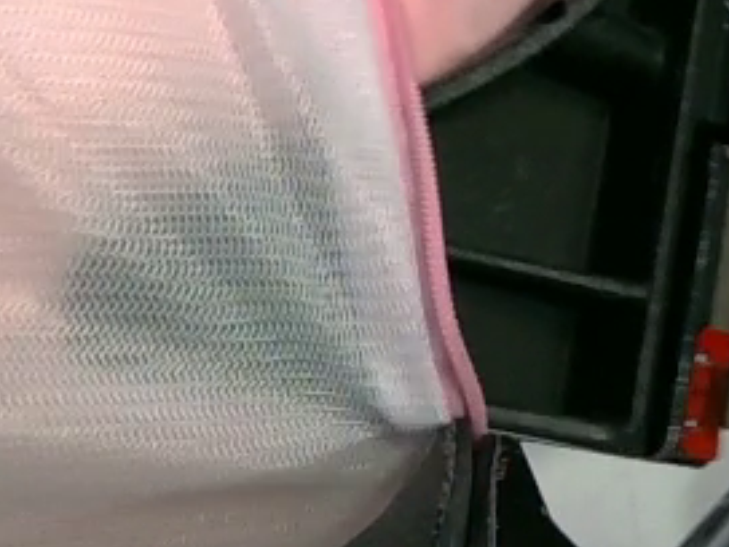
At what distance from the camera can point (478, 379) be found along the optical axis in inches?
6.09

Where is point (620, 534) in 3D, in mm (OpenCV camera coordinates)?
(129, 132, 513)

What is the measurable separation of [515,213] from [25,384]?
0.237ft

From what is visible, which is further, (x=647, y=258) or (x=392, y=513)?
(x=647, y=258)

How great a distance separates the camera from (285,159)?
0.449 ft

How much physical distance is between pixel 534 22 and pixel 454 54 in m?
0.013

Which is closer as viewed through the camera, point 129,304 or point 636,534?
point 129,304

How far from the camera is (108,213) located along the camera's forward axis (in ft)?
0.436

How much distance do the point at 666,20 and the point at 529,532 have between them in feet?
0.309

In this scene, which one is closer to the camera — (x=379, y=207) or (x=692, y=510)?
(x=379, y=207)

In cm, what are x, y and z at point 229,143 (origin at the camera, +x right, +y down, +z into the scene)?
(-1.6, -1.6, 13.6)

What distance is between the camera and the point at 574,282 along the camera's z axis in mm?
155

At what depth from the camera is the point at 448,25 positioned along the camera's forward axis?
0.523 ft

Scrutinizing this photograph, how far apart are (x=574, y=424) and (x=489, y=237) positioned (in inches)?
1.21

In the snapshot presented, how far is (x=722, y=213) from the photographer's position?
0.499ft

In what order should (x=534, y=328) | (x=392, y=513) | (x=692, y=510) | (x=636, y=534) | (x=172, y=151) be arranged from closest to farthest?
1. (x=392, y=513)
2. (x=172, y=151)
3. (x=534, y=328)
4. (x=636, y=534)
5. (x=692, y=510)

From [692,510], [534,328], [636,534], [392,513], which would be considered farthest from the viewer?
[692,510]

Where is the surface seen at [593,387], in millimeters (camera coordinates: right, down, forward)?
(35, 17, 156)

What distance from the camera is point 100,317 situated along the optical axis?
0.440 ft

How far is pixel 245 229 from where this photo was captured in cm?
13.6

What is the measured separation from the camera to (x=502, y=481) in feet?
0.391

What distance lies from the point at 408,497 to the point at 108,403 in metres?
0.043
